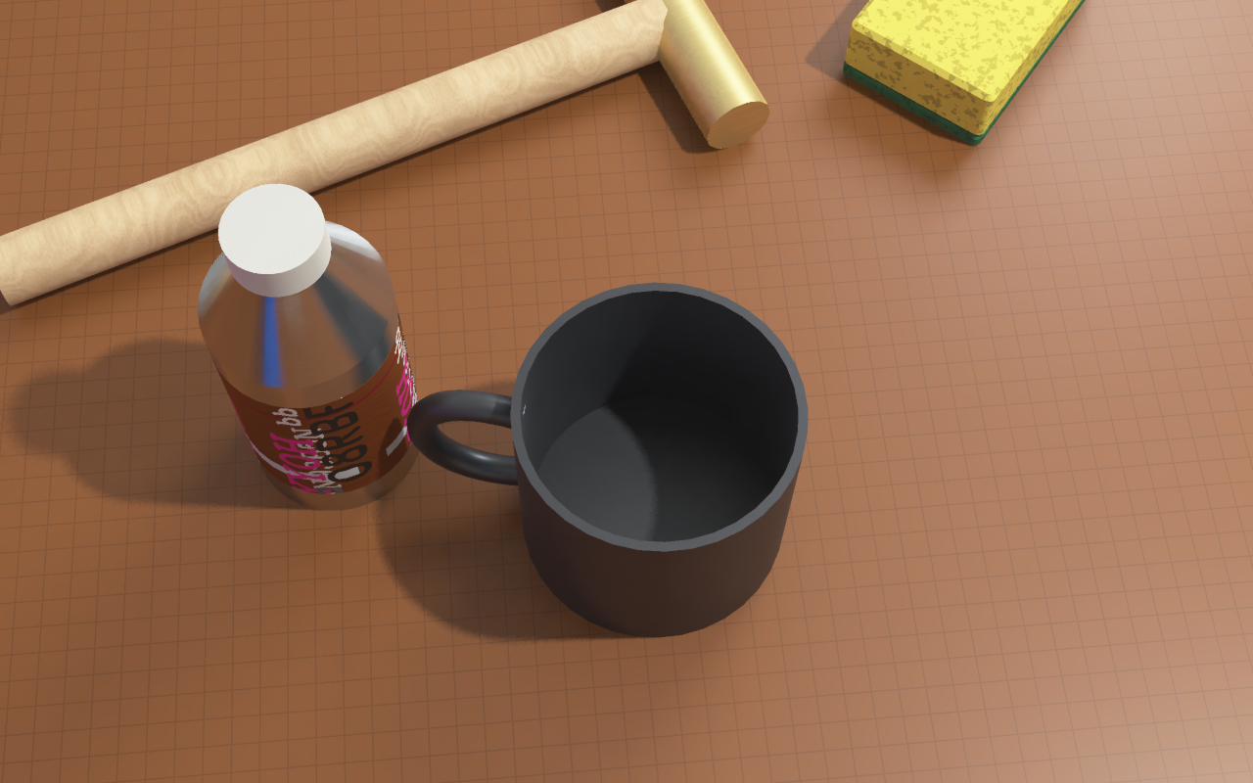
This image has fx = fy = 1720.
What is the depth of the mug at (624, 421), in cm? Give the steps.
True size ≈ 11.1 cm
Edges: (541, 333), (767, 573)
Size in pixels = √((767 - 541)² + (573 - 333)²) = 330 px
Depth = focal length × true size / size in pixels = 1720 × 11.1 / 330 = 57.9 cm
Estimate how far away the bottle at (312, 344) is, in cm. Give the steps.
True size ≈ 5.7 cm
Edges: (223, 383), (397, 308)
Size in pixels = √((397 - 223)² + (383 - 308)²) = 189 px
Depth = focal length × true size / size in pixels = 1720 × 5.7 / 189 = 51.9 cm
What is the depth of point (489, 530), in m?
0.596
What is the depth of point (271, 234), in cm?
48.7
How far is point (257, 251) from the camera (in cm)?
48.4
